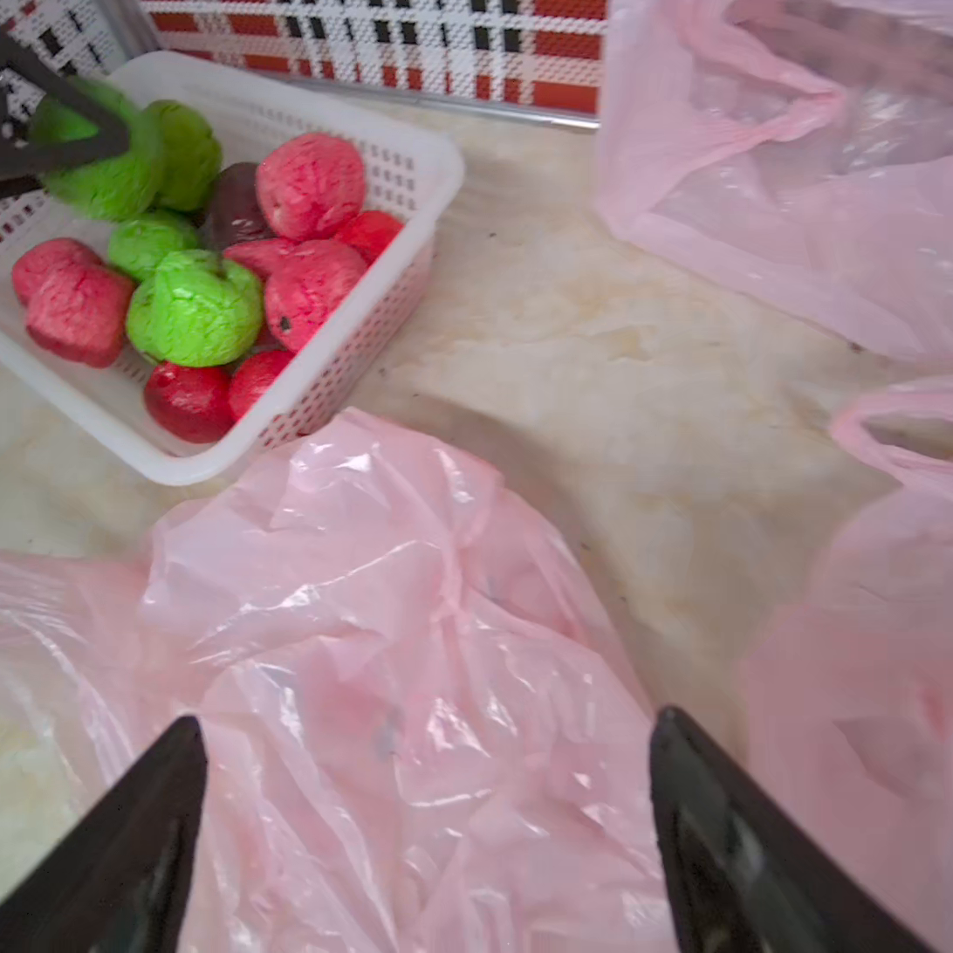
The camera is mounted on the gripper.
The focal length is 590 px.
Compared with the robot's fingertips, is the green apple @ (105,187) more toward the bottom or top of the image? The green apple @ (105,187) is nearer the top of the image than the robot's fingertips.
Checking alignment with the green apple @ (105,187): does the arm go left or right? Going by the photo, left.
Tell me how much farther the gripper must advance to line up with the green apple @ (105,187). Roughly 33.8 cm.
